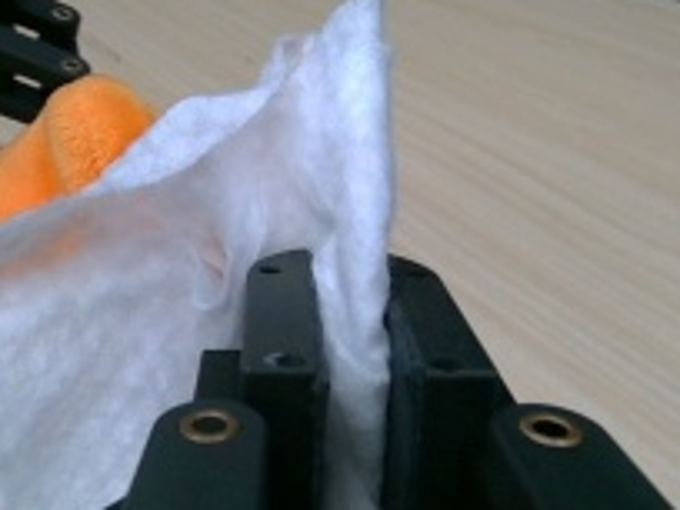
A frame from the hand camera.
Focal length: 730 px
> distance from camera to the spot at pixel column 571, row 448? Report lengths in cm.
About 6.8 cm.
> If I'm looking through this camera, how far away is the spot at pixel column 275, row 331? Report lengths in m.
Roughly 0.080 m.
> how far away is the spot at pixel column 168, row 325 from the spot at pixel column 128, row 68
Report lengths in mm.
roughly 337 mm
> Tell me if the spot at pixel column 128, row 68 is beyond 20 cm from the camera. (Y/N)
Y
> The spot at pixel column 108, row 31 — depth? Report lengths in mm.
I'd say 446 mm.
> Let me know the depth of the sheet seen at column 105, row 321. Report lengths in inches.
4.2 in or so.
